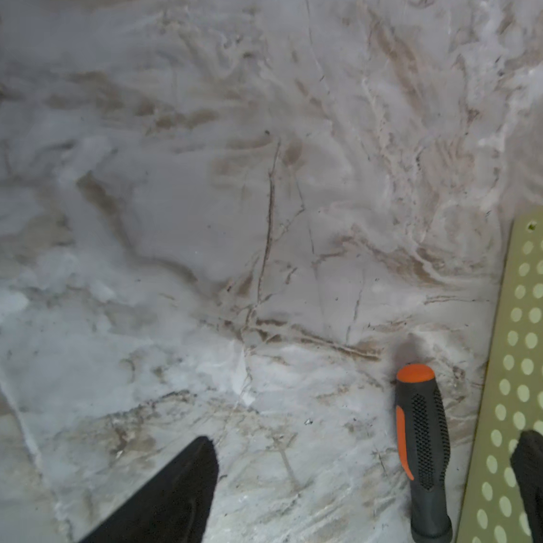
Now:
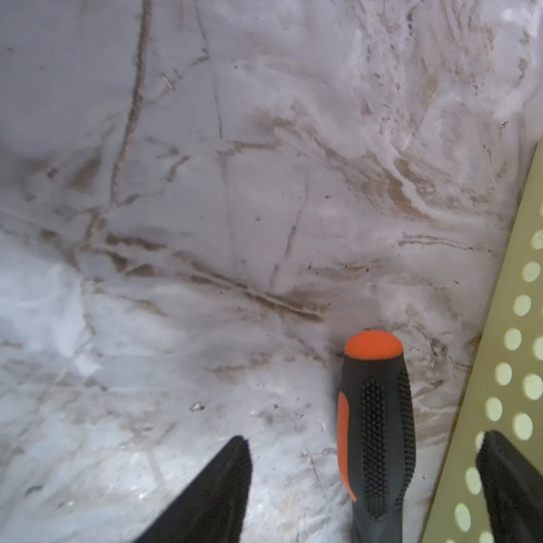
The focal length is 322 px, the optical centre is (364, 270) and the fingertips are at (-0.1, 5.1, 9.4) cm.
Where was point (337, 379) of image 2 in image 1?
[392, 399]
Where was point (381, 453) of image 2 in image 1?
[428, 442]
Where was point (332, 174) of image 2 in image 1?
[378, 265]
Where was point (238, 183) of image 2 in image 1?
[324, 279]
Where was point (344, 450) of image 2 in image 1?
[403, 445]
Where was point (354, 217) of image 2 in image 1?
[394, 290]
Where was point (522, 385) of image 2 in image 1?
[517, 393]
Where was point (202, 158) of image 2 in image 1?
[303, 267]
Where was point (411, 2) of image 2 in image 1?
[417, 150]
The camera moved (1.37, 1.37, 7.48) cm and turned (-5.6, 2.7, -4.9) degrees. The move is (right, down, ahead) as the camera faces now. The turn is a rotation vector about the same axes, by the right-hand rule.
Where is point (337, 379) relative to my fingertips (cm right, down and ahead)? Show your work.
Same point in image 1: (392, 399)
Lens distortion: small
With the camera's turn undone = (392, 399) rotated by (5.6, -2.7, 4.9) degrees = (367, 365)
Parallax in x = 367 − 337 = 30 px
Pixels from centre = 367 − 364 = 3 px
Depth = (focal length × move right − pixels from centre × move ahead) ÷ parallax = (322 × 1.37 − 3 × 7.48) ÷ 30 = (441.14 − 22.44) ÷ 30 = 418.7 ÷ 30 = 14.0 cm
Right of the camera ≈ -1.2 cm
Down from the camera ≈ 4.4 cm
From the fingertips = (right, down, depth) − fingertips = (-1.2, 4.4, 14.0) − (-0.1, 5.1, 9.4) = (-1.1, -0.7, 4.6) cm
Between the fingers? no
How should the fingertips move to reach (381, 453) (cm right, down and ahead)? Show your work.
Same point in image 1: (428, 442)
Lens distortion: small, but non-square pixels can throw off triangulation
Estimated depth ≈ 11.5 cm
Right of the camera ≈ 0.6 cm
Down from the camera ≈ 6.1 cm
From the fingertips = (right, down, depth) − fingertips = (0.6, 6.1, 11.5) − (-0.1, 5.1, 9.4) = (0.7, 1.0, 2.1) cm
Between the fingers? no
